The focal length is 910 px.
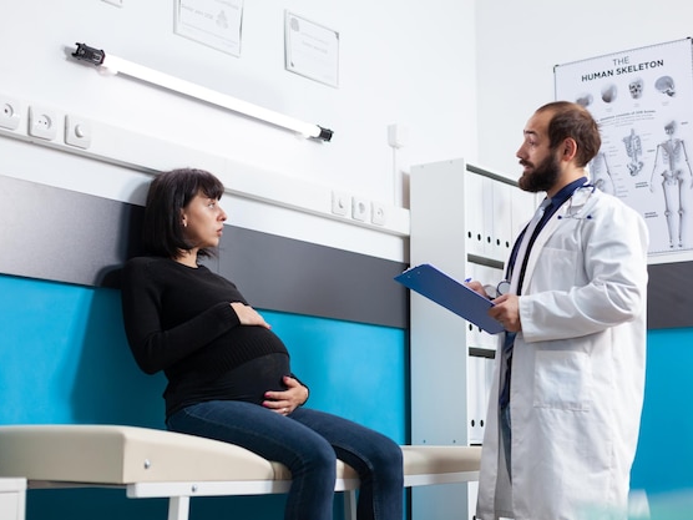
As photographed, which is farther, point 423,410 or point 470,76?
point 470,76

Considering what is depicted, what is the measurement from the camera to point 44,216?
2.19 m

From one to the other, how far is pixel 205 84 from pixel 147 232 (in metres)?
0.57

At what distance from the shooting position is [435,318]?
3244 mm

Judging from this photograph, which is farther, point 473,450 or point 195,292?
point 473,450

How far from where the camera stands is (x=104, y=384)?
2.30 m

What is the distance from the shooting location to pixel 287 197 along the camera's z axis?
2838mm

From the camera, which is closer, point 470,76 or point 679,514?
point 679,514

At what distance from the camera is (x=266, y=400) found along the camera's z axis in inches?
89.2

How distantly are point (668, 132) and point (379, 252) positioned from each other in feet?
3.90

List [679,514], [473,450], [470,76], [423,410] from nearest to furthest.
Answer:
[679,514] < [473,450] < [423,410] < [470,76]

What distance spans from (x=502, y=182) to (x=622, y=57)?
71 centimetres

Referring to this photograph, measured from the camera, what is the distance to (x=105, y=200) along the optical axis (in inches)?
91.7

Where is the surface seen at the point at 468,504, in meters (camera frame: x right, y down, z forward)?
(0.41, 0.83, 3.11)

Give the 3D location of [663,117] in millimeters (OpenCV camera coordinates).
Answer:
(1194, -535, 3454)

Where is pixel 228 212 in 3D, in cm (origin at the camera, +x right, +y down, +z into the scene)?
(-34, -14, 267)

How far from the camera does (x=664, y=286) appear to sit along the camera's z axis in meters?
3.38

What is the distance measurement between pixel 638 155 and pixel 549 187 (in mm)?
1102

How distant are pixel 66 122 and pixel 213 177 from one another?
1.32ft

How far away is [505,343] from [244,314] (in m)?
0.71

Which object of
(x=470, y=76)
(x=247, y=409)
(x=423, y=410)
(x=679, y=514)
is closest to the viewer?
(x=679, y=514)

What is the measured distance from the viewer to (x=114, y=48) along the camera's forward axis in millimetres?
2440

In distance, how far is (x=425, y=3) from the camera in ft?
12.1
